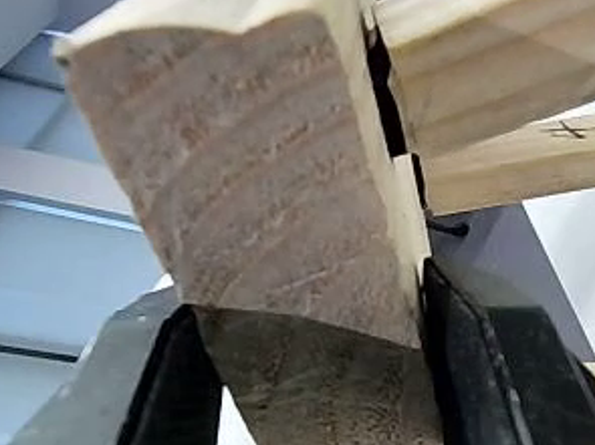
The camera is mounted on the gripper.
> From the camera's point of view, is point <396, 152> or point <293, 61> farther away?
Point <396, 152>.
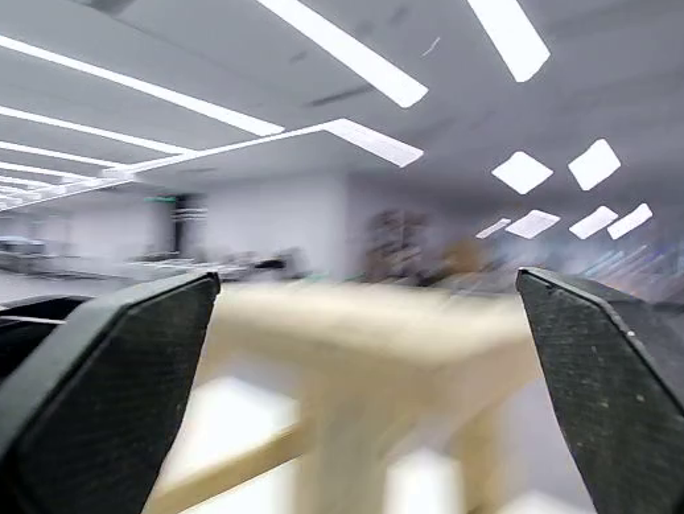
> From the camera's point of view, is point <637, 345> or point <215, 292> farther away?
Point <215, 292>.
